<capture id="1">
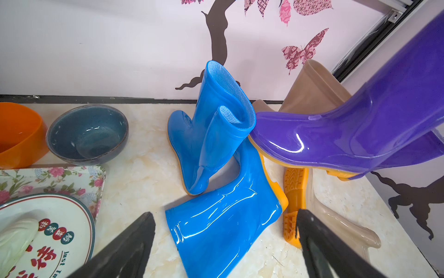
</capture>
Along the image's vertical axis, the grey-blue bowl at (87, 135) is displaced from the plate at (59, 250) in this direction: up.
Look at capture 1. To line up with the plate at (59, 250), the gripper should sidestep left.
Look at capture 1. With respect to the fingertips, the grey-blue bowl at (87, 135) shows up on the left side of the frame.
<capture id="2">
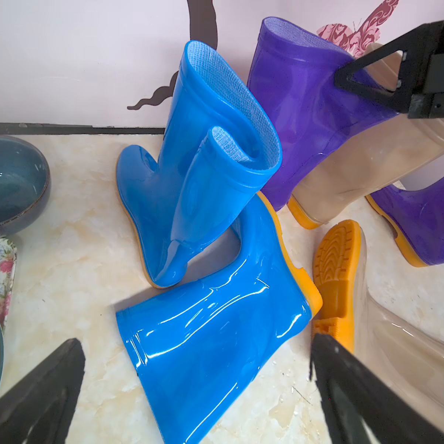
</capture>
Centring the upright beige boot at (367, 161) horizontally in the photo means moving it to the left.
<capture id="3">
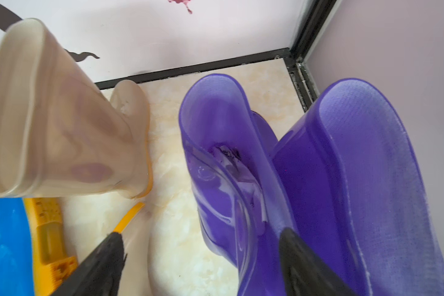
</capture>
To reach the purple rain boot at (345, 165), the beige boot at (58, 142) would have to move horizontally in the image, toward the right.
